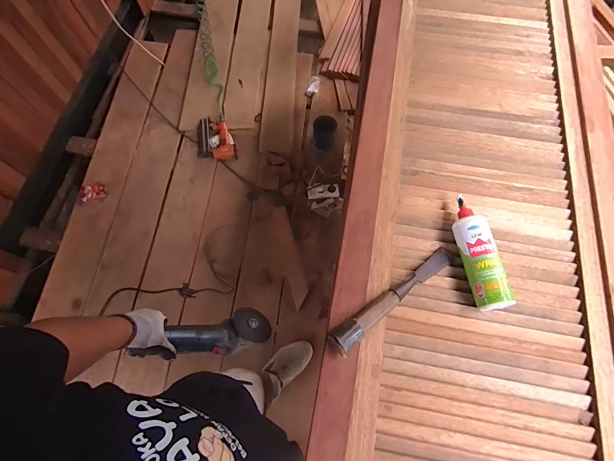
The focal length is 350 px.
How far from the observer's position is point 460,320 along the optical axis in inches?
26.77

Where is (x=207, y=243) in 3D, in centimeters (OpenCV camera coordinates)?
(-42.6, 5.7, 148.3)

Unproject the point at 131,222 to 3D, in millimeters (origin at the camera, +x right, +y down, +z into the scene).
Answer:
(-786, -37, 1552)

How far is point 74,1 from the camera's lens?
155.5 cm

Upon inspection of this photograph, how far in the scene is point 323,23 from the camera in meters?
1.933

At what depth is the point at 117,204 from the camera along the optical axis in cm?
158.0

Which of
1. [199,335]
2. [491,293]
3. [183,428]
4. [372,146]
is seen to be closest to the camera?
[183,428]

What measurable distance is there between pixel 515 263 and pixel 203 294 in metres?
1.107

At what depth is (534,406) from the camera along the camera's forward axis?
2.038 ft

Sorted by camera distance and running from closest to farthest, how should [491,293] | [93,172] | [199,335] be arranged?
[491,293]
[199,335]
[93,172]

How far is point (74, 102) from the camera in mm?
1615

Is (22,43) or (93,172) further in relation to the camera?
(93,172)

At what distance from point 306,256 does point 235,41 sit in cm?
130.2

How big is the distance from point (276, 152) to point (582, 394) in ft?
4.497

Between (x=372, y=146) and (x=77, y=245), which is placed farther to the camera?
(x=77, y=245)

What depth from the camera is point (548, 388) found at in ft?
2.077

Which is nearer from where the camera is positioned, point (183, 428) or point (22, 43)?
point (183, 428)

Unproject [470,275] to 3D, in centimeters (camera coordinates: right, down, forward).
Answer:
(31.9, 8.8, 67.4)

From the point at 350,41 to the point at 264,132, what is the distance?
0.693 meters

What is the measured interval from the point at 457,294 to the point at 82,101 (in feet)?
6.043

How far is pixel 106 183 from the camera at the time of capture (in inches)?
63.27

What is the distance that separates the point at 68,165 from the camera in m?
1.691

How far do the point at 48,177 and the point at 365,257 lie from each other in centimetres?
159.6
